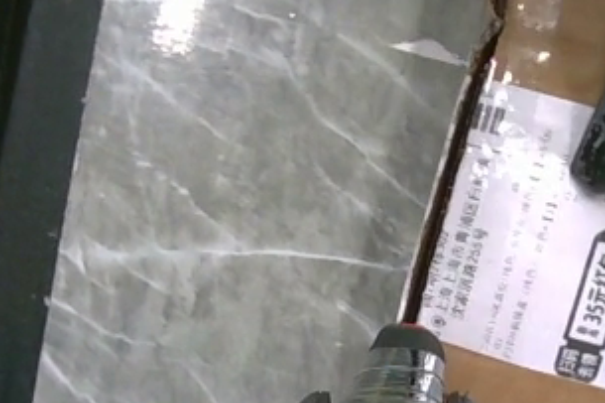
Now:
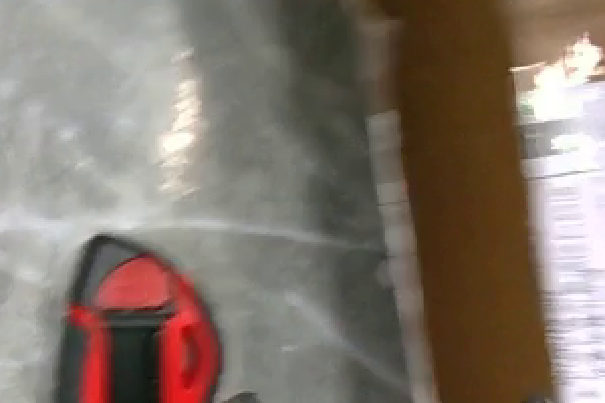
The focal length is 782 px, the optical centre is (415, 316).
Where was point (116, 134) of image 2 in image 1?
[216, 189]
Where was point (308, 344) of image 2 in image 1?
[355, 341]
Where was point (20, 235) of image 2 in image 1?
[153, 259]
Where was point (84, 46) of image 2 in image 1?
[194, 130]
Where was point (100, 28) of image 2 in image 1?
[205, 116]
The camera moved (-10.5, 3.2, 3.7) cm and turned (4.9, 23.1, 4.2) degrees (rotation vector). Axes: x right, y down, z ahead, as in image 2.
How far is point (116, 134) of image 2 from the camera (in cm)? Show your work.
Match in image 1: (216, 189)
Lens distortion: small
Without the rotation = (216, 189) rotated by (-4.9, -23.1, -4.2) degrees = (-187, 269)
Disparity in x = -187 - 116 = -303 px
Pixels from centre = -187 - 415 = -602 px
Depth = (focal length * move right - pixels from centre * move ahead) / disparity = (782 * (-10.5) - (-602) * 3.7) / (-303) = (-8211 - (-2227.4)) / (-303) = -5983.6 / (-303) = 19.7 cm
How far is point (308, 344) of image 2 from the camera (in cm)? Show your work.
Match in image 1: (355, 341)
Lens distortion: small
Without the rotation = (355, 341) rotated by (-4.9, -23.1, -4.2) degrees = (12, 434)
Disparity in x = 12 - 308 = -296 px
Pixels from centre = 12 - 415 = -403 px
Depth = (focal length * move right - pixels from centre * move ahead) / disparity = (782 * (-10.5) - (-403) * 3.7) / (-296) = (-8211 - (-1491.1)) / (-296) = -6719.9 / (-296) = 22.7 cm
